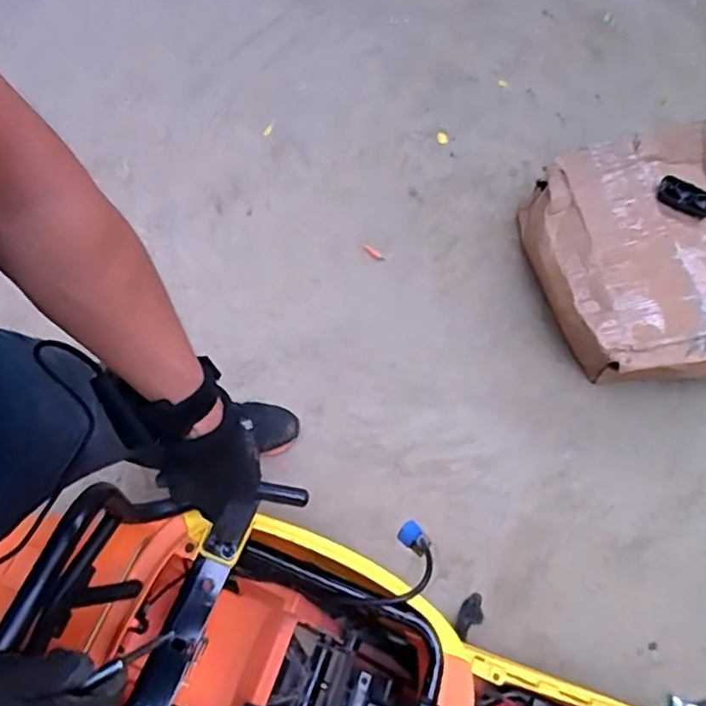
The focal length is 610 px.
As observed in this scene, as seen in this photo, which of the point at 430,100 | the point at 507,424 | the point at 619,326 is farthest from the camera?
the point at 430,100

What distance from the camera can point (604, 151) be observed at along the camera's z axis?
117.5 centimetres

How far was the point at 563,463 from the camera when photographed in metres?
1.23

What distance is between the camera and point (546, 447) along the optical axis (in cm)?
123.0

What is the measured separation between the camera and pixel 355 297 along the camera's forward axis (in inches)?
52.84

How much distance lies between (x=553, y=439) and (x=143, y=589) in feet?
2.81

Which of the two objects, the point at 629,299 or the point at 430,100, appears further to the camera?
the point at 430,100

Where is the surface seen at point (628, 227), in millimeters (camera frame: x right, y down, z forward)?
(521, -239, 1141)

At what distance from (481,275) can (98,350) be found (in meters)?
1.04

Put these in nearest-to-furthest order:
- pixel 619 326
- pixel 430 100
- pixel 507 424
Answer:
pixel 619 326, pixel 507 424, pixel 430 100

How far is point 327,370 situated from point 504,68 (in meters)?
0.86

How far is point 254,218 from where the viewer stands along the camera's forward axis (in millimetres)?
1404

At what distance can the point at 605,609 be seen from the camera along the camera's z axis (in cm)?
118.5

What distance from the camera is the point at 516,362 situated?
127.2 cm

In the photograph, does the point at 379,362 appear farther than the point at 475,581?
Yes

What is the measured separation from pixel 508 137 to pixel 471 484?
2.629ft

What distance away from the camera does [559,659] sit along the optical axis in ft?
3.83

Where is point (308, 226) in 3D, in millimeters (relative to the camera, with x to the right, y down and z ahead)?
(-102, -296, 1405)

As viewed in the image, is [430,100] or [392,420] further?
[430,100]

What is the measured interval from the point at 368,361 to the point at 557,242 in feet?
1.47

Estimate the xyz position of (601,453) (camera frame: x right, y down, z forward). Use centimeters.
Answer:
(48.9, 19.4, 123.1)

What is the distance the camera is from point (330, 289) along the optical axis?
135.4cm
